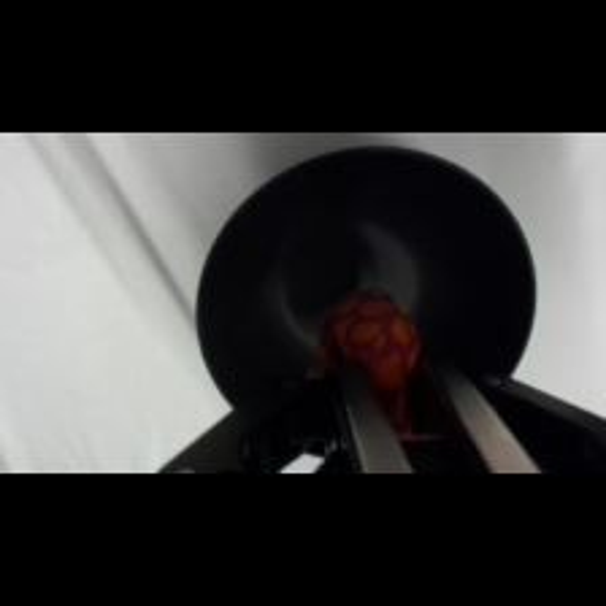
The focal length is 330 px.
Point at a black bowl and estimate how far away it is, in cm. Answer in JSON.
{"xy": [417, 228], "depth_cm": 20.4}
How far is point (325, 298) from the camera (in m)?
0.228
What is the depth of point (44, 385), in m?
0.249
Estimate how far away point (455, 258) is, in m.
0.199
